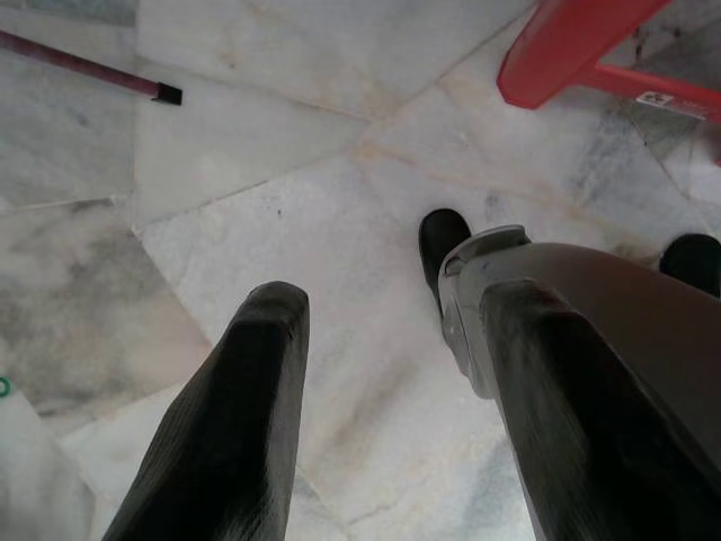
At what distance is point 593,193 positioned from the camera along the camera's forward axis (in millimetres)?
597

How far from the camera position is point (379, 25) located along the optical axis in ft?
1.938

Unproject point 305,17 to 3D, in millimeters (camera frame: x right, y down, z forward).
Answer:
(-78, -332, 596)

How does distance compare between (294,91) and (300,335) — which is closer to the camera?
(300,335)

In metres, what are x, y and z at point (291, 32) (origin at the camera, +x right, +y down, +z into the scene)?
(-0.097, -0.315, 0.599)

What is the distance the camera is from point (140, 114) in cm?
62.7

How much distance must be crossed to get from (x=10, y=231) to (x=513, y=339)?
31.66 inches

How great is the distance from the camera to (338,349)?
0.644 m

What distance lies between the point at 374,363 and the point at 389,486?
0.596 ft

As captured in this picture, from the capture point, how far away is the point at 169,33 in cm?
61.2

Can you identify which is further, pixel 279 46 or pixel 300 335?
pixel 279 46

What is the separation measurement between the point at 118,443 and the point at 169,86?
526 mm

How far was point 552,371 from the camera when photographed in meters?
0.069

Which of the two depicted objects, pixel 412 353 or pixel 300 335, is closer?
pixel 300 335

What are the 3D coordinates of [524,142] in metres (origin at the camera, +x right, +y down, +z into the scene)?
(0.207, -0.168, 0.596)

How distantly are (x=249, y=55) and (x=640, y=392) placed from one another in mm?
651

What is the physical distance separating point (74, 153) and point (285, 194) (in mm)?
309

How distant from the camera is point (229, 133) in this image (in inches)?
24.38

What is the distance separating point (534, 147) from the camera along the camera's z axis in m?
0.596

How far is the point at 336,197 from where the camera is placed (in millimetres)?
620

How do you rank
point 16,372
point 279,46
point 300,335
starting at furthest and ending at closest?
point 16,372 > point 279,46 > point 300,335

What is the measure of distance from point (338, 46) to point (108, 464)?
2.276 feet

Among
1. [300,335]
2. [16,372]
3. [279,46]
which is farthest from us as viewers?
[16,372]
